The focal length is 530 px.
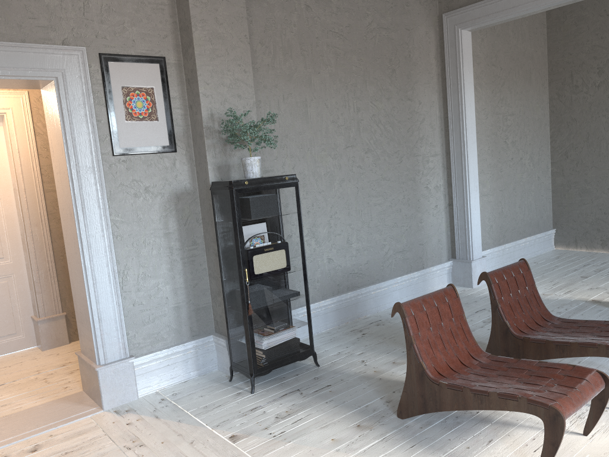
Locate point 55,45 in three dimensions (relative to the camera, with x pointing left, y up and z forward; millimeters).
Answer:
(1696, 1142, 3289)

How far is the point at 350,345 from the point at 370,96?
237cm

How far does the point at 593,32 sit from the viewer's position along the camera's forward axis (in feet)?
22.1

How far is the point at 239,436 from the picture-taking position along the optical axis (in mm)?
3069

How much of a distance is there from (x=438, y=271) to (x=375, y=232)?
1.07 metres

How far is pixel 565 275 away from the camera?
6043mm

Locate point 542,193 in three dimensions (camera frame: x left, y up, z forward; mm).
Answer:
(-2989, 483, 7308)

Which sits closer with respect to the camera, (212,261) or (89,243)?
(89,243)

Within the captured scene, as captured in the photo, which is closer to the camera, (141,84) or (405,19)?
(141,84)

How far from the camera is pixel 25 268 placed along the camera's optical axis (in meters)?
5.01

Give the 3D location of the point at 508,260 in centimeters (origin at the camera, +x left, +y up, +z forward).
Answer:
(-233, -41, 678)

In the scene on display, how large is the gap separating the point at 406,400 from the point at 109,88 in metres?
2.76

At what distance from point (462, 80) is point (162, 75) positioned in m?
3.23

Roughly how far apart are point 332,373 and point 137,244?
5.49 ft

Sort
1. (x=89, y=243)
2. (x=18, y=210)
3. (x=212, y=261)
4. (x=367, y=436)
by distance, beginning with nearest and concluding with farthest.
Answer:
(x=367, y=436), (x=89, y=243), (x=212, y=261), (x=18, y=210)

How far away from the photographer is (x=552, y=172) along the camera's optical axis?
7408mm

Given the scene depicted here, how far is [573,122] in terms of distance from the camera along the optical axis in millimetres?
7088

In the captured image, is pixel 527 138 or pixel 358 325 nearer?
pixel 358 325

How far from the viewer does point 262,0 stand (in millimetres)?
4269

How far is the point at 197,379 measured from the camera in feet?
13.0

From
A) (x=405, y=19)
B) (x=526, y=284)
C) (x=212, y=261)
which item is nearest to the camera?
(x=526, y=284)

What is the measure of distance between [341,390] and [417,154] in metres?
2.88

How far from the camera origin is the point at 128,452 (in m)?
2.99
